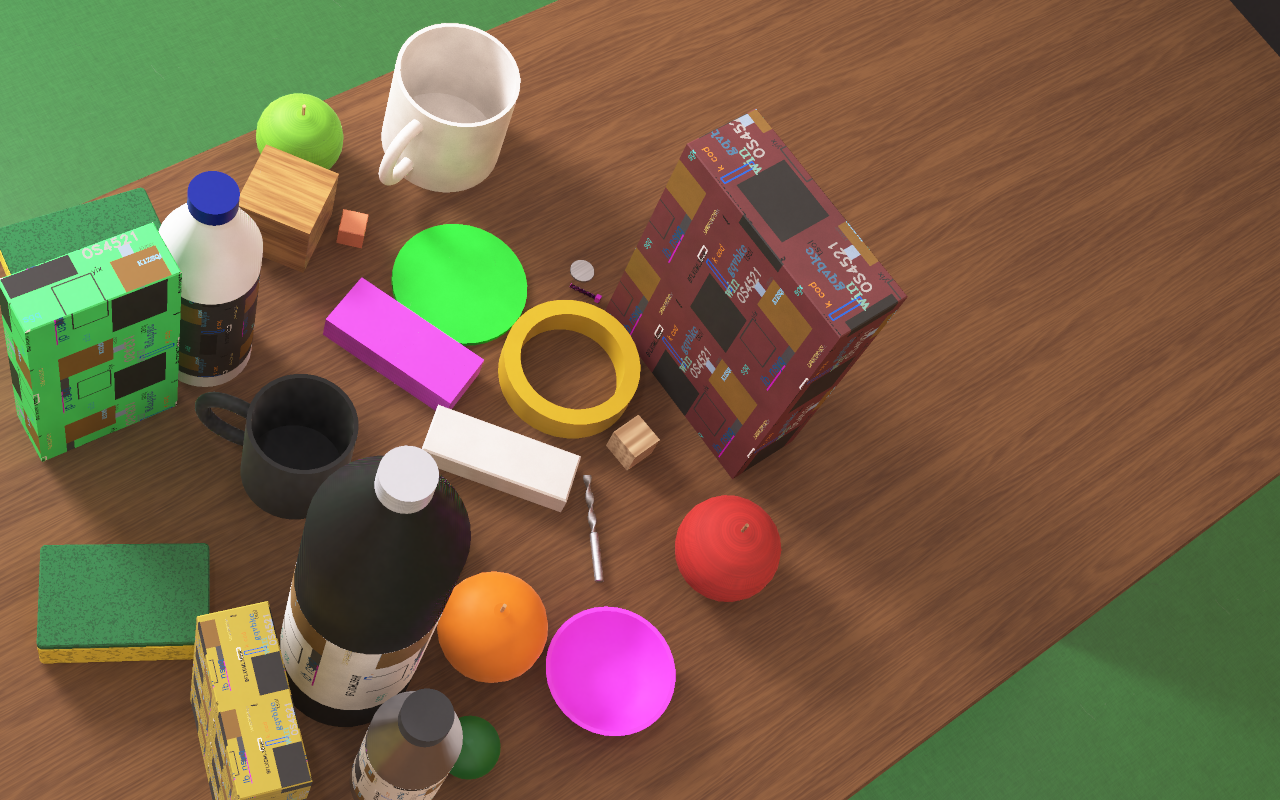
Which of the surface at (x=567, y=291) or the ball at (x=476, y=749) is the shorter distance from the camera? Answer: The ball at (x=476, y=749)
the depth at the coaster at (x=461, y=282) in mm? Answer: Approximately 1259 mm
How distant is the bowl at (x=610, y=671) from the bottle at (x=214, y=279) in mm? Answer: Approximately 366 mm
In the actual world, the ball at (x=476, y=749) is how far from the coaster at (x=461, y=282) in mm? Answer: Approximately 354 mm
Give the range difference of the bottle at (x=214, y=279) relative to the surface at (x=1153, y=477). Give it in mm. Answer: Approximately -289 mm
